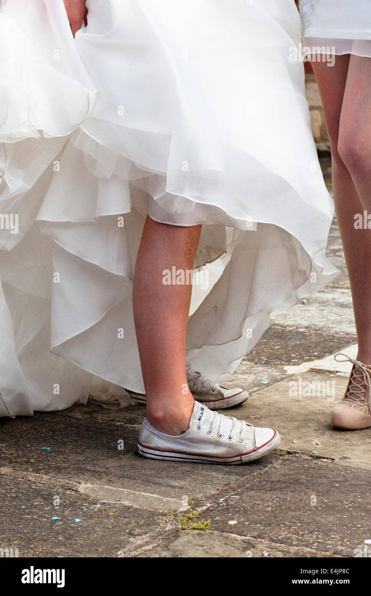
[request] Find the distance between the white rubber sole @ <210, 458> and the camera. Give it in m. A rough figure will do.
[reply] Maybe 1.98 m.
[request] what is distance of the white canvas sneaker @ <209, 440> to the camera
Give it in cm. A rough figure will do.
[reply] Its depth is about 197 cm.
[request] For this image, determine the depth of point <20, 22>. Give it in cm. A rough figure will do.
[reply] 196 cm, roughly.
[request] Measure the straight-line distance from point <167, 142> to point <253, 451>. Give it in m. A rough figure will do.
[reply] Somewhere around 0.57 m.
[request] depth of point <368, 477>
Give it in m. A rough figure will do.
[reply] The depth is 1.91 m.
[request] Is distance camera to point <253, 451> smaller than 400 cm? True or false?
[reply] True.
